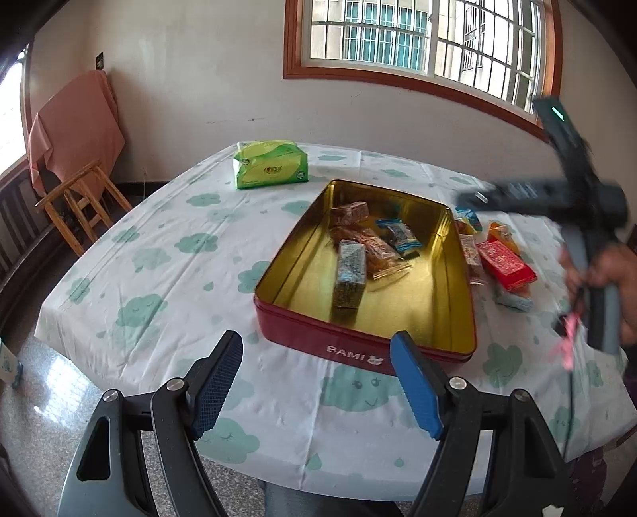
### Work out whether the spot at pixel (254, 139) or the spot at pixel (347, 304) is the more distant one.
the spot at pixel (254, 139)

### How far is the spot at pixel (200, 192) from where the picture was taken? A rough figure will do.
about 41 cm

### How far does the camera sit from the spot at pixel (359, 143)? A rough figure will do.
about 118 cm

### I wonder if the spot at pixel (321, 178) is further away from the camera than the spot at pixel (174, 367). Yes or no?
yes

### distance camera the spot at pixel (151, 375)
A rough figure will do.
about 17 cm

